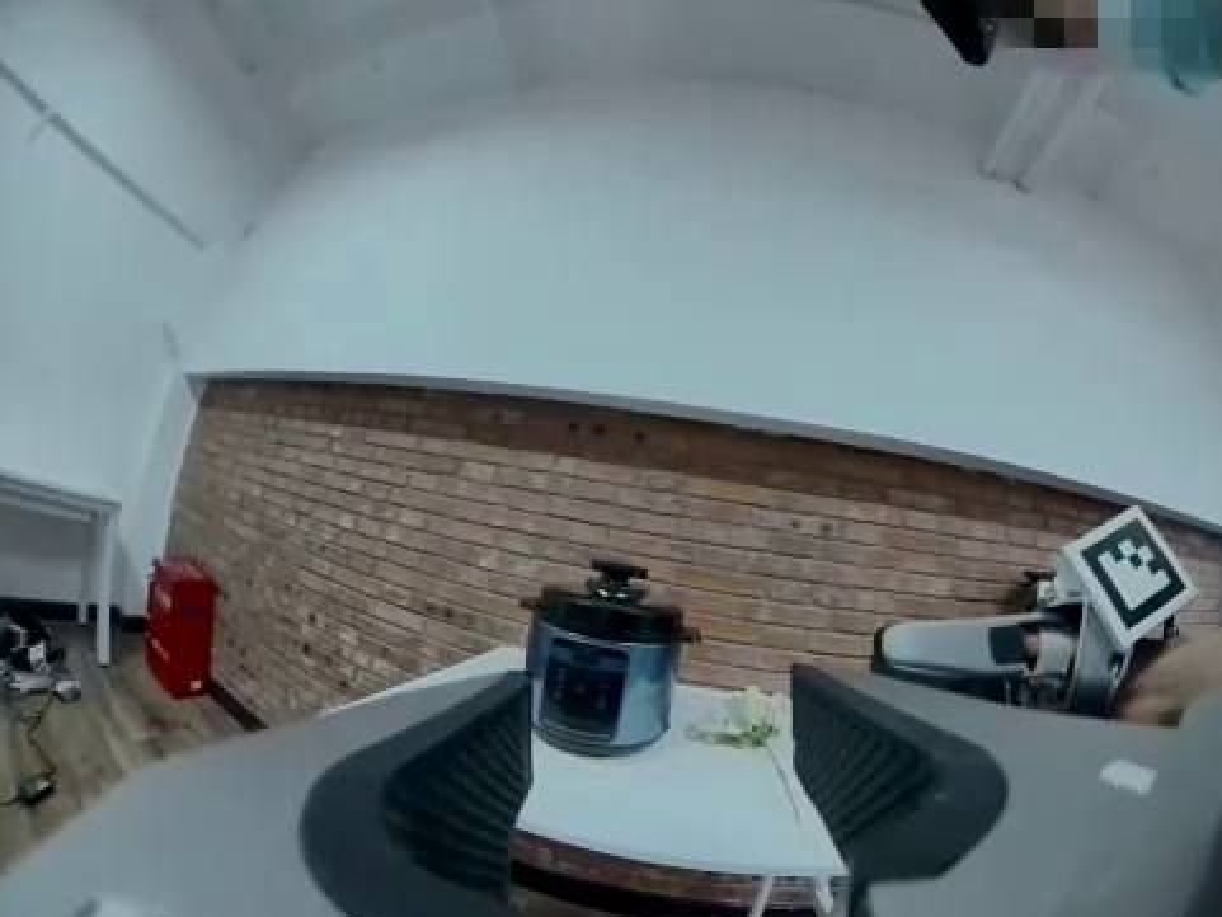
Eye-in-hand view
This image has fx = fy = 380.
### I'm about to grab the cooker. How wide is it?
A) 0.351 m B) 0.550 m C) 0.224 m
C

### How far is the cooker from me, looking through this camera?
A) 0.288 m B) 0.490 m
B

